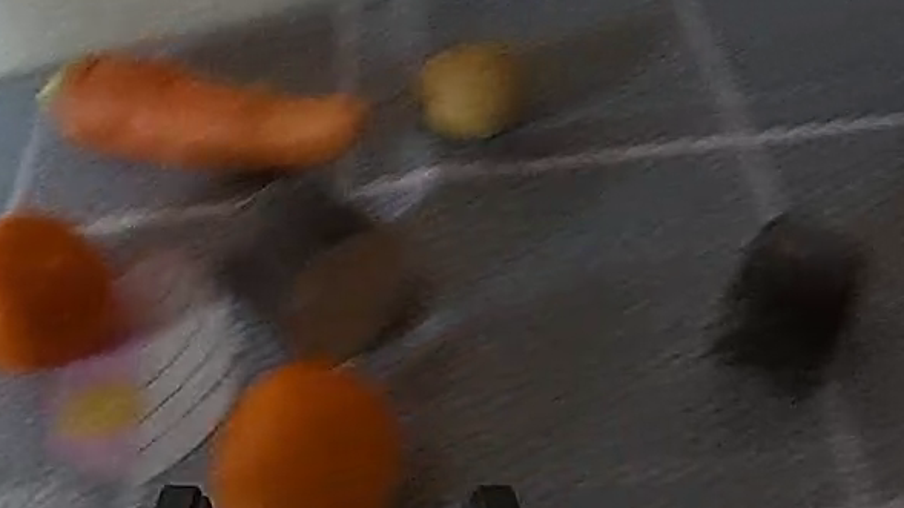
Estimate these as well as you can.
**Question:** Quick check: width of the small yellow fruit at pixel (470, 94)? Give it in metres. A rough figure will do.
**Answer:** 0.03 metres

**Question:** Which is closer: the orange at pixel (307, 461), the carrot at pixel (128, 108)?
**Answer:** the orange

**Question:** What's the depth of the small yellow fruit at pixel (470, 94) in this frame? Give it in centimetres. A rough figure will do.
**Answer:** 24 centimetres

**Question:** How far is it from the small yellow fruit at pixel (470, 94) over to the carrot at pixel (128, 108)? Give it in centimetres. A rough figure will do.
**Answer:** 10 centimetres

